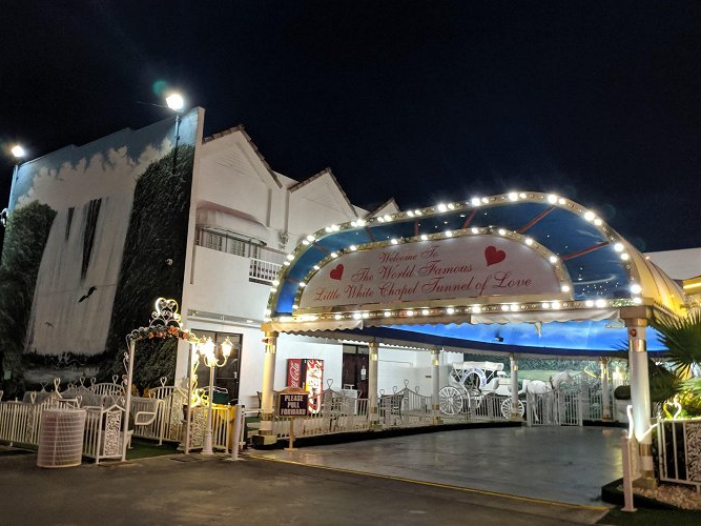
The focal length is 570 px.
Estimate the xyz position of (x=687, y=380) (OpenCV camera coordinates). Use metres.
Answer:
(4.96, 1.72, 8.35)

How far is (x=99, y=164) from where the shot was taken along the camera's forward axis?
2204cm

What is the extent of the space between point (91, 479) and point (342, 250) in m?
6.83

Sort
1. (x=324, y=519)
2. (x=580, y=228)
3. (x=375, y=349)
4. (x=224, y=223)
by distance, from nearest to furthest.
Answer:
1. (x=324, y=519)
2. (x=580, y=228)
3. (x=375, y=349)
4. (x=224, y=223)

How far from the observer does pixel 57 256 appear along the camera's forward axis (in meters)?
22.7

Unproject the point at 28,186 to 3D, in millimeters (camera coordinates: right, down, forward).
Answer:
(-14244, -3375, 25444)

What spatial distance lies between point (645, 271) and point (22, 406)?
40.2ft

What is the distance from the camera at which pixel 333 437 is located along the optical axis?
46.2 ft

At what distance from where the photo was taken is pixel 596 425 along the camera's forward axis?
844 inches

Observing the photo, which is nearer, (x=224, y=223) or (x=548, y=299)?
(x=548, y=299)

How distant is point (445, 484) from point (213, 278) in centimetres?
1185

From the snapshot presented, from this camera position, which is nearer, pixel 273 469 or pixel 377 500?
pixel 377 500

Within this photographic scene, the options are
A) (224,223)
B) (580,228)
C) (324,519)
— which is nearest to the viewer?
(324,519)

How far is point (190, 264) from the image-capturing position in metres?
18.0

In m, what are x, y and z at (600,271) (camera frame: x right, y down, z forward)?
(4.12, 0.15, 9.36)

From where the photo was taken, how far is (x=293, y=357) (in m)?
21.7

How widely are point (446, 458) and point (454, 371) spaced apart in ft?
56.3

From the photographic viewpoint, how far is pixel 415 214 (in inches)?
462

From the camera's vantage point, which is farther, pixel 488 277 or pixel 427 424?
pixel 427 424

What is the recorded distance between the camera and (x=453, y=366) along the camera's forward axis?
95.0 feet

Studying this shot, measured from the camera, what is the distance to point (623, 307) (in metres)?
8.82

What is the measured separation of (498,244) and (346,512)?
564 centimetres

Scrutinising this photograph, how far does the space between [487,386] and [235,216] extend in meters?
14.4
